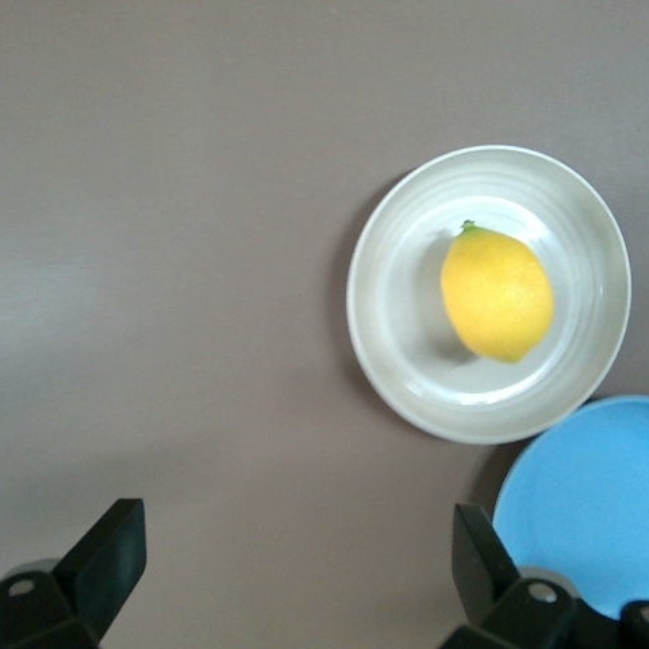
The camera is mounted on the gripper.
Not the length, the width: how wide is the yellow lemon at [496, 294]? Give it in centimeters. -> The true width of the yellow lemon at [496, 294] is 7.1 cm.
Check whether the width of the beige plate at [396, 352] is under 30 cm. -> Yes.
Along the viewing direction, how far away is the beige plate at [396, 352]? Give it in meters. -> Seen from the camera, the beige plate at [396, 352] lies at a depth of 0.356 m.
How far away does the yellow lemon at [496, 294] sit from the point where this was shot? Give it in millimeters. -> Relative to the camera, the yellow lemon at [496, 294] sits at a depth of 309 mm.
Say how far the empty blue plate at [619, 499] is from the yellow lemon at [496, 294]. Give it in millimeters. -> The yellow lemon at [496, 294] lies at a distance from the empty blue plate at [619, 499] of about 214 mm.
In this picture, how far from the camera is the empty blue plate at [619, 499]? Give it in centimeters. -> From where the picture was taken, the empty blue plate at [619, 499] is about 39.8 cm away.
